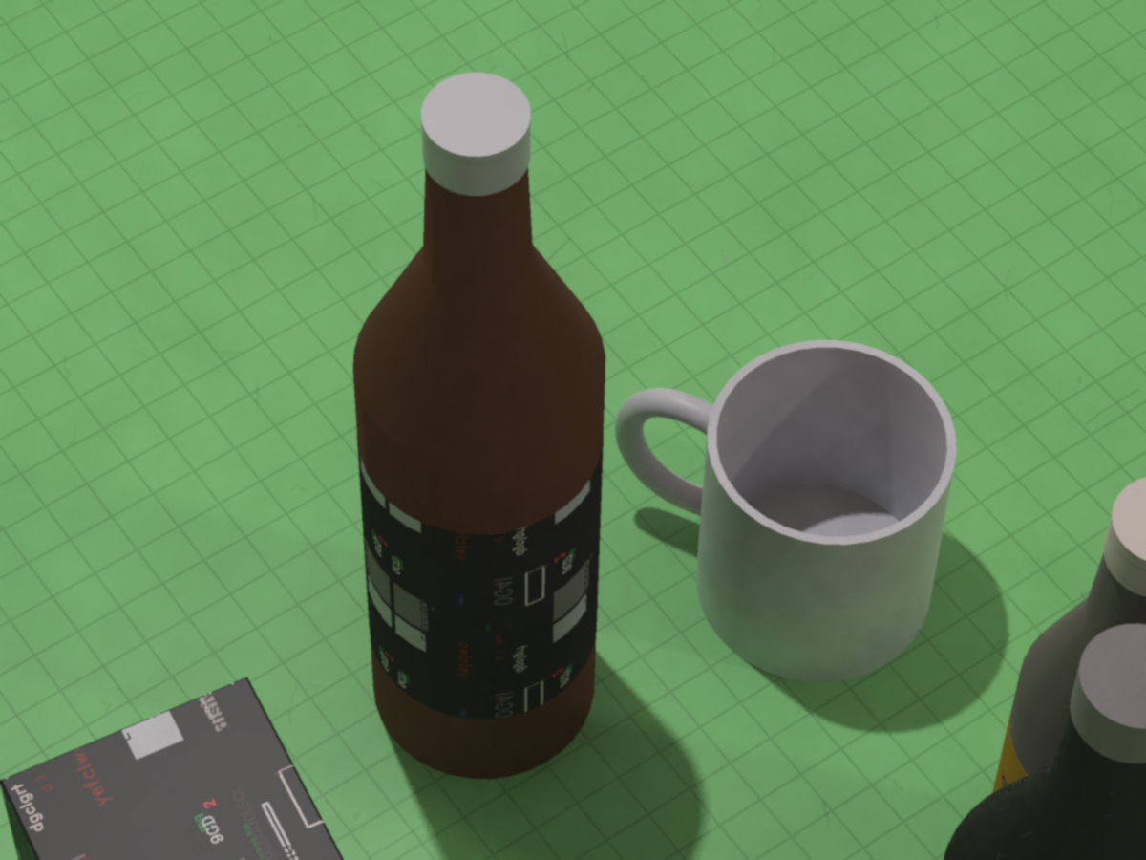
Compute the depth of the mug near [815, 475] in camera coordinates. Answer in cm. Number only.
125

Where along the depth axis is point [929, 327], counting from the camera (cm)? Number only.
130

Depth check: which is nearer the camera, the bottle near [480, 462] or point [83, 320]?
bottle near [480, 462]

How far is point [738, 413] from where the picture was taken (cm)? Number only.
120

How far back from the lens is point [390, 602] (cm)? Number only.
113

